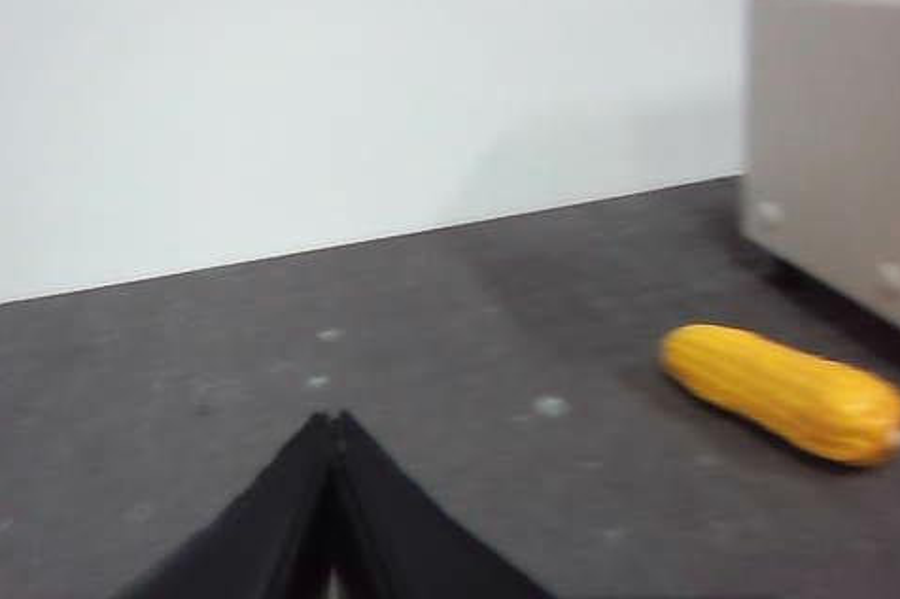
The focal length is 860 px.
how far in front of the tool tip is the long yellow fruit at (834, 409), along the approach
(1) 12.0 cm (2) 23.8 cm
2
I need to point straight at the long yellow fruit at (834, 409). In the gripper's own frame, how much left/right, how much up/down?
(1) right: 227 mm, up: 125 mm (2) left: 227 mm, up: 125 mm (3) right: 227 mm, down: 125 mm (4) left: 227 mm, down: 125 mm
3
